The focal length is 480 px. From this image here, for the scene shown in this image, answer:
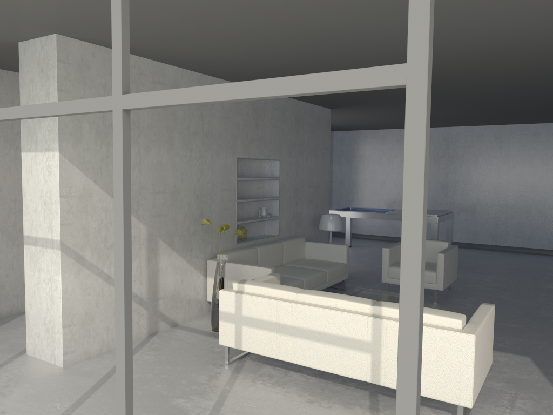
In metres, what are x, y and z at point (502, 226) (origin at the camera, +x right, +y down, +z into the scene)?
(4.49, 0.38, 9.50)

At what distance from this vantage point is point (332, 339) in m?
3.24

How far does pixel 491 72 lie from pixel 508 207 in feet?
18.3

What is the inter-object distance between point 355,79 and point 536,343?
412 centimetres

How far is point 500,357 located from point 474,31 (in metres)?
2.60

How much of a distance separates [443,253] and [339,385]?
2.71 meters

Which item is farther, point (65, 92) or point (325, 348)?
point (65, 92)

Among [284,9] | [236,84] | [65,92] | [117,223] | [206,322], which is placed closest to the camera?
[236,84]

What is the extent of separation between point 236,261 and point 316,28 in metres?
2.66

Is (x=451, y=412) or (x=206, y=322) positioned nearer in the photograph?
(x=451, y=412)

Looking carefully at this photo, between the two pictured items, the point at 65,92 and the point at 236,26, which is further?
the point at 65,92

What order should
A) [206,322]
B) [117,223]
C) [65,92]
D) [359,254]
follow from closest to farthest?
[117,223] < [65,92] < [206,322] < [359,254]

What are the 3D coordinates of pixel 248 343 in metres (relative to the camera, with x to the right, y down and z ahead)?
(-0.21, 1.03, 3.62)

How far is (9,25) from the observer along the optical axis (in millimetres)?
3310

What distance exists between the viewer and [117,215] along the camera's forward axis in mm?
1674

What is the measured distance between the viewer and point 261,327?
11.6 ft

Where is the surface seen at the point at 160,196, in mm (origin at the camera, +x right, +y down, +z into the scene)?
(-1081, -98, 4448)

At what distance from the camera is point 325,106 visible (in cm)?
709

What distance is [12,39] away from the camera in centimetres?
365

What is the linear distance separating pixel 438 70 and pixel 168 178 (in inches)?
109

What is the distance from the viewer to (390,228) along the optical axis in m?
10.7

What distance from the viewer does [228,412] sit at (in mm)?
3016

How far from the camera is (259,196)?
6232 mm
